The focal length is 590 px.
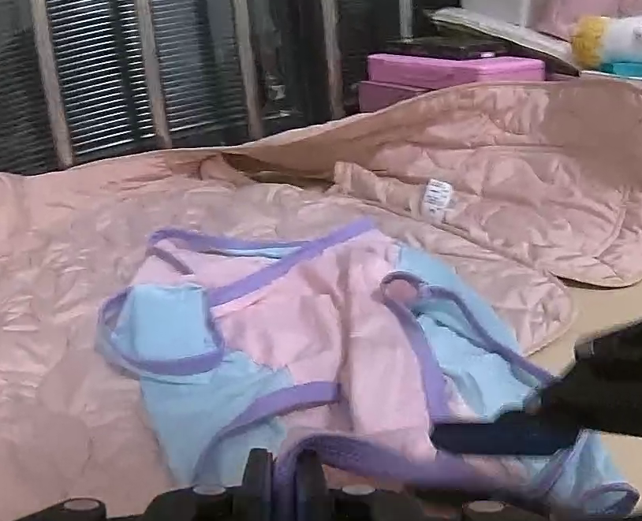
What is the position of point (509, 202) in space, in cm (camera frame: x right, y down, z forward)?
(19.4, -6.2, 58.6)

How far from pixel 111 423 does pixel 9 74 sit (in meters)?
0.572

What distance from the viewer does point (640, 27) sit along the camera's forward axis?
0.510 meters

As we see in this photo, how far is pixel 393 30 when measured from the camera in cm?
87.5

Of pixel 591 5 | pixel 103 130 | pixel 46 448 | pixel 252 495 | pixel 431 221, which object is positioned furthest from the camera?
pixel 103 130

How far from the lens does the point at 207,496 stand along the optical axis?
0.316 ft

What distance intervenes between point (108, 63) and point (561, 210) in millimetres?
606

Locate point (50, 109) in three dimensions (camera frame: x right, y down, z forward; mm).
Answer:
(-336, -198, 674)

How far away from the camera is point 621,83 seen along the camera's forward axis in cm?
47.8

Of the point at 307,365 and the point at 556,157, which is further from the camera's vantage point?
the point at 556,157

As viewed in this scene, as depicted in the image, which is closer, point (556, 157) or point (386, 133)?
point (556, 157)

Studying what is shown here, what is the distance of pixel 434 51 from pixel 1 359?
0.626 metres

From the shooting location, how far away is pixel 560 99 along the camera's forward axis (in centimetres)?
56.8

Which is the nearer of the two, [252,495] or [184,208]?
[252,495]

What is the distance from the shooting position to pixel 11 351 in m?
0.388

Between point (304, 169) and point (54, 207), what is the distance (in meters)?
0.303

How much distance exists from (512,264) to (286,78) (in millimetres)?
577

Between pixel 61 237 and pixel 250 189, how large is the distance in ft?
0.718

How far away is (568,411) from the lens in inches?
6.61

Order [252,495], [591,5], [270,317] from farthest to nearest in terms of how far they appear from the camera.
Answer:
[591,5] > [270,317] > [252,495]

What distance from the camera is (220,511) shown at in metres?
0.096

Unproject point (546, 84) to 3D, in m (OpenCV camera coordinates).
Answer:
(0.245, -0.193, 0.589)

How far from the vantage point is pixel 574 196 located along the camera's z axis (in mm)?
540
